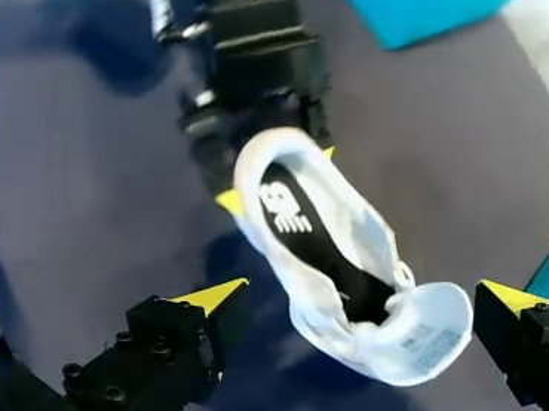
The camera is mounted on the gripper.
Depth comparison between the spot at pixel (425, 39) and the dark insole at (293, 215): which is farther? the spot at pixel (425, 39)
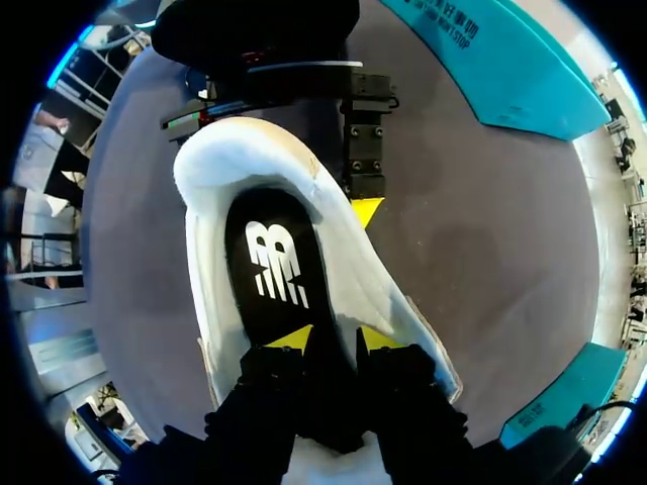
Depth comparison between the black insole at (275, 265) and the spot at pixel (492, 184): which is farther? the spot at pixel (492, 184)
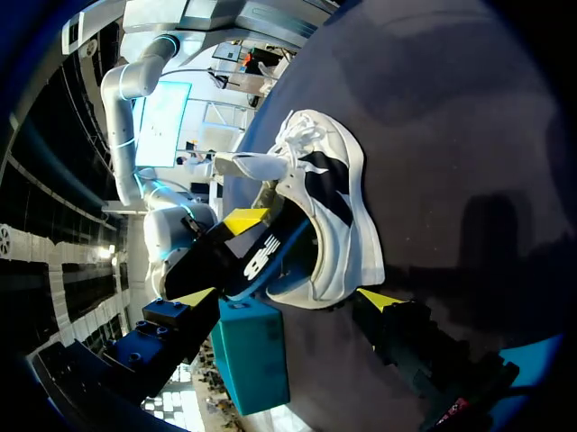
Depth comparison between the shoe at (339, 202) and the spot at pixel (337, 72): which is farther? the spot at pixel (337, 72)
